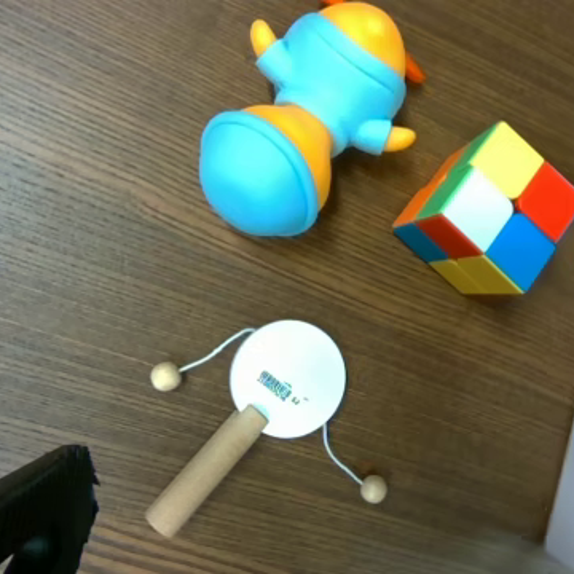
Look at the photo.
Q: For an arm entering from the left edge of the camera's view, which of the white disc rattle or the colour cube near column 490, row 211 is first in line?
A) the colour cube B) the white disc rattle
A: B)
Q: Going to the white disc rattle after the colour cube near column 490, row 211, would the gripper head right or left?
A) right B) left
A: B)
